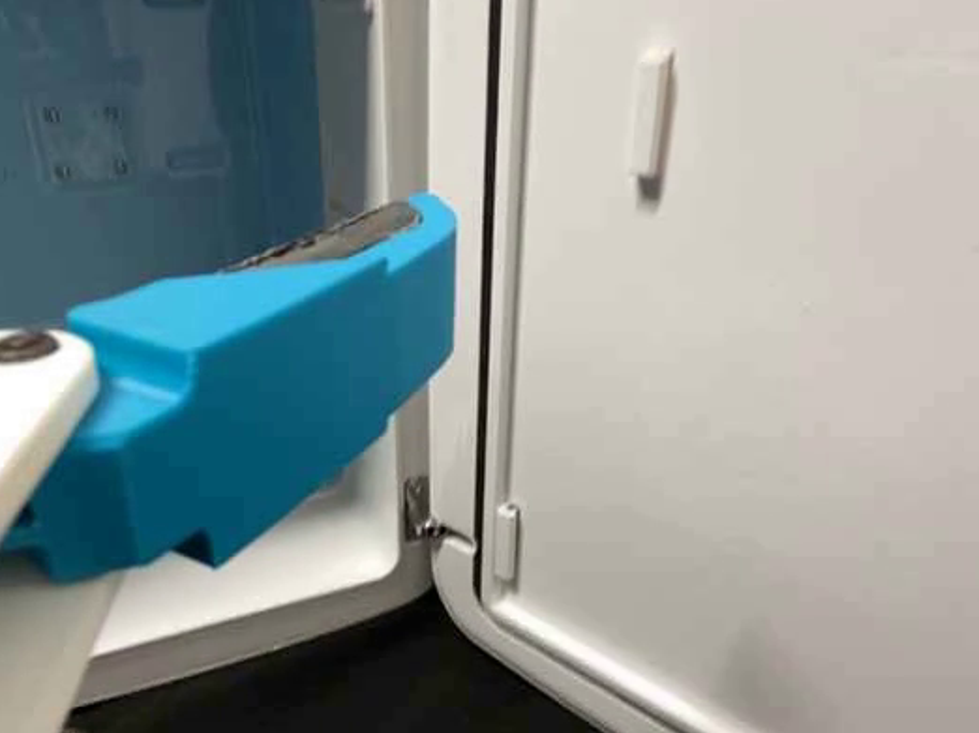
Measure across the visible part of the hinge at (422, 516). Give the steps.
True span ≈ 2.8 cm
Edges: (417, 476), (426, 539)
Apparent span = √((426 − 417)² + (539 − 476)²) = 64 px
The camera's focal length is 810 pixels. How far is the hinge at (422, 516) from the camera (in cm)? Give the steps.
Distance = focal length × true span / apparent span = 810 × 2.8 / 64 = 35.4 cm
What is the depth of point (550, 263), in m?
0.288
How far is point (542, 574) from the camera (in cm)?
33.4
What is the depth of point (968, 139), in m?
0.194
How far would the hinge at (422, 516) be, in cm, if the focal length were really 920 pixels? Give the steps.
Distance = focal length × true span / apparent span = 920 × 2.8 / 64 = 40.2 cm
